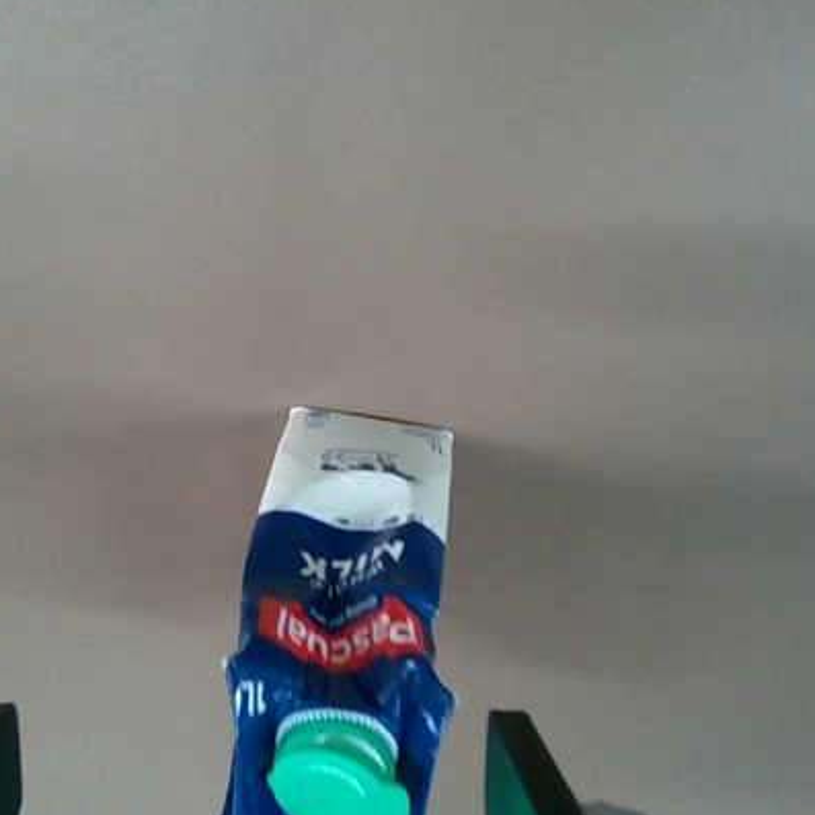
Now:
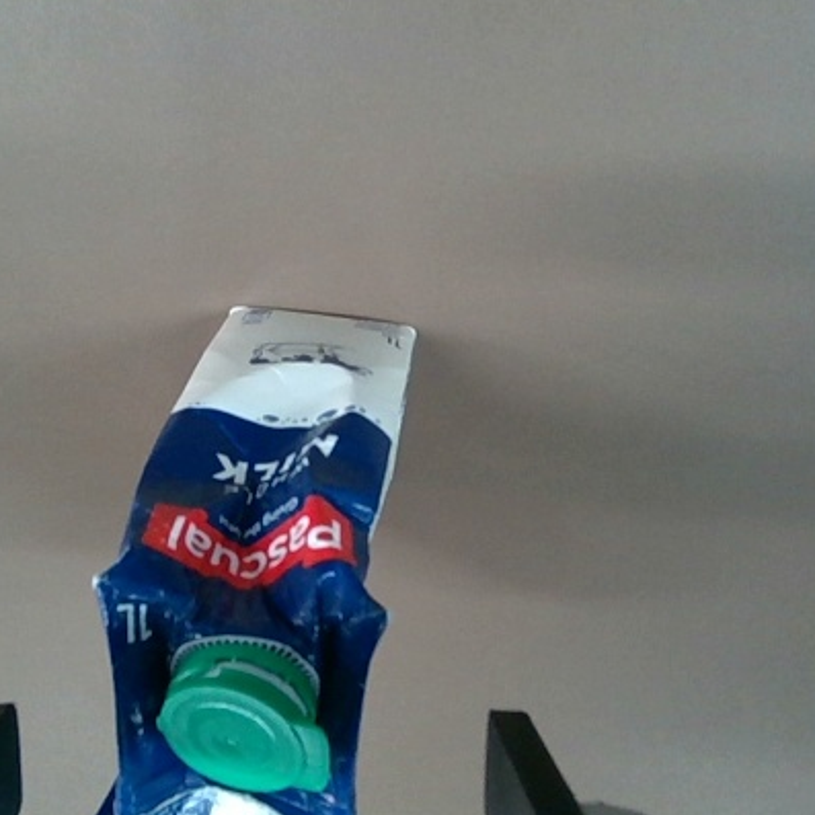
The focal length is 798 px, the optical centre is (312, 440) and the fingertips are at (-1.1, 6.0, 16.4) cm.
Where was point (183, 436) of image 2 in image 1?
[273, 536]
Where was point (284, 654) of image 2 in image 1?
[371, 726]
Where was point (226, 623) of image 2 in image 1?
[326, 700]
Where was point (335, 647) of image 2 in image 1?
[411, 722]
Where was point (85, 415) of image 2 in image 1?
[154, 496]
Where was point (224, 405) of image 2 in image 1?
[304, 508]
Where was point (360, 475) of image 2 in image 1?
[424, 577]
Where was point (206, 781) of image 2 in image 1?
out of view
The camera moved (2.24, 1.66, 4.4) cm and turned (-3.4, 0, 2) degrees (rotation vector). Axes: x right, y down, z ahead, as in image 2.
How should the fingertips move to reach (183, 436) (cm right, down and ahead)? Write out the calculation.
In image 1: (273, 536)
Lens distortion: small
Without the rotation = (273, 536) rotated by (3.4, 0, -2) degrees = (276, 490)
Parallax in x = 276 - 183 = 93 px
Pixels from centre = 276 - 312 = -36 px
Depth = (focal length * move right - pixels from centre * move ahead) / parallax = (798 * 2.24 - (-36) * 4.4) / 93 = (1787.52 - (-158.4)) / 93 = 1945.92 / 93 = 20.9 cm
Right of the camera = (x - centre x) * depth / focal length = (183 - 312) * 20.9 / 798 = -3.4 cm
Down from the camera = (y - centre y) * depth / focal length = (436 - 440) * 20.9 / 798 = -0.1 cm
Offset = (right, down, depth) - fingertips = (-3.4, -0.1, 20.9) - (-1.1, 6.0, 16.4) = (-2.3, -6.1, 4.5) cm
Would closing now pinch that exact spot? no
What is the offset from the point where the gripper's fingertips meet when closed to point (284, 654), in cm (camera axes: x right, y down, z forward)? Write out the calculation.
In image 1: (371, 726)
Lens distortion: small
Without the rotation = (371, 726) rotated by (3.4, 0, -2) degrees = (379, 671)
Parallax in x = 379 - 284 = 95 px
Pixels from centre = 379 - 312 = 67 px
Depth = (focal length * move right - pixels from centre * move ahead) / parallax = (798 * 2.24 - 67 * 4.4) / 95 = (1787.52 - 294.8) / 95 = 1492.72 / 95 = 15.7 cm
Right of the camera = (x - centre x) * depth / focal length = (284 - 312) * 15.7 / 798 = -0.6 cm
Down from the camera = (y - centre y) * depth / focal length = (654 - 440) * 15.7 / 798 = 4.2 cm
Offset = (right, down, depth) - fingertips = (-0.6, 4.2, 15.7) - (-1.1, 6.0, 16.4) = (0.5, -1.8, -0.7) cm
Would closing now pinch that exact spot? maybe
